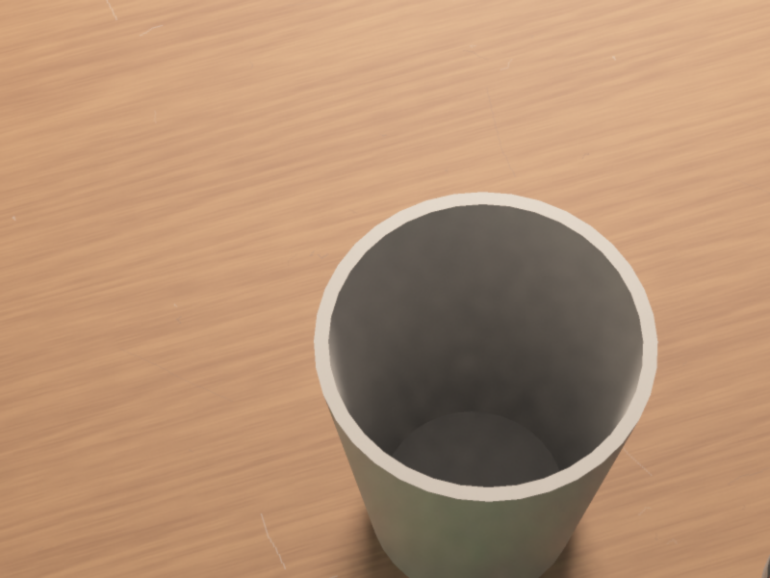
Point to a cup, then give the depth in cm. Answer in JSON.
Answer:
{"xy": [482, 379], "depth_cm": 53.6}

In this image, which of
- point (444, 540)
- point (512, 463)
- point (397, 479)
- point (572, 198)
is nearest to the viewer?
point (397, 479)

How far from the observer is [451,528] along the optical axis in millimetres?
471

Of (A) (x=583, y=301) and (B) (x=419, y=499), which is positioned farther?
(A) (x=583, y=301)

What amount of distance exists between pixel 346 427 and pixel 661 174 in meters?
0.163

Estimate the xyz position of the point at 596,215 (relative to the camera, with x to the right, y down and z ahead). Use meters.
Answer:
(0.055, -0.019, 0.579)

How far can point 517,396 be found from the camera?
0.538 m

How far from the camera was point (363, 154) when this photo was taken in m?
0.588

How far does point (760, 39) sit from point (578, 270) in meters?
0.148

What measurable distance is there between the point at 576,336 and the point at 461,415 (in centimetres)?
5.6

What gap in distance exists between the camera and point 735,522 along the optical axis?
53.9cm

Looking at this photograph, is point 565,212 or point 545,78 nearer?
point 565,212

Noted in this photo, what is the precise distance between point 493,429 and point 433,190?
0.071 meters

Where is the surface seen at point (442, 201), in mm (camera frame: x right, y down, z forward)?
(12, -19, 479)

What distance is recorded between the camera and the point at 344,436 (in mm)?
461

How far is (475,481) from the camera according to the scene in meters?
0.540

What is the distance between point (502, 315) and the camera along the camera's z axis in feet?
1.682

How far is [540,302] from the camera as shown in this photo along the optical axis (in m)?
0.503
